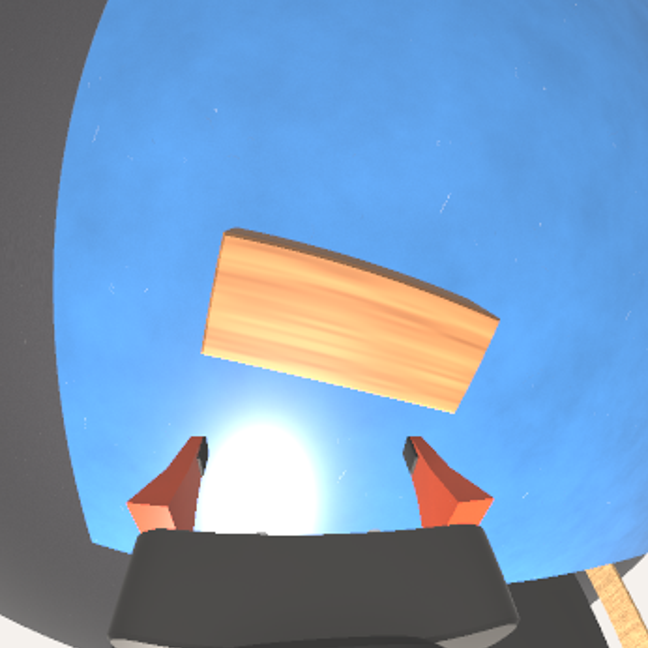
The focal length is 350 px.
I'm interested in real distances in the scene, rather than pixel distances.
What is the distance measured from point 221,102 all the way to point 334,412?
0.170 metres

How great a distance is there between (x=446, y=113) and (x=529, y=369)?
0.154 metres

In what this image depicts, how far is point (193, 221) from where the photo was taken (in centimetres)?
14.9

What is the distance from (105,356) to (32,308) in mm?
995

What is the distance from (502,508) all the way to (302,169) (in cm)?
28.7

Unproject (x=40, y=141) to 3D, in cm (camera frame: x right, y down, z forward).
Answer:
(-75.0, -57.1, 64.9)

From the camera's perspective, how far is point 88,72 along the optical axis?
0.375 ft

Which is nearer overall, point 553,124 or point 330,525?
point 553,124

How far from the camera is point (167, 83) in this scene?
125mm

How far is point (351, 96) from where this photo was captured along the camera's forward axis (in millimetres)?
137

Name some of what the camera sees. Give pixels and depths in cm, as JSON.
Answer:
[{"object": "block", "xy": [343, 321], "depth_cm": 13.5}]

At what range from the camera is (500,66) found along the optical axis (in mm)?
133

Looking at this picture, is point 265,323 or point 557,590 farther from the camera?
point 557,590

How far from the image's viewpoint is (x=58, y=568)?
123.4 centimetres

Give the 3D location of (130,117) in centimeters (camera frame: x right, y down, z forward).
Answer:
(-8.6, -10.4, 12.7)

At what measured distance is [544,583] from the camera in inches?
22.23

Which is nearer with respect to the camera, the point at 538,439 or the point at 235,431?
the point at 235,431

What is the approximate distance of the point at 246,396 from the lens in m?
0.180
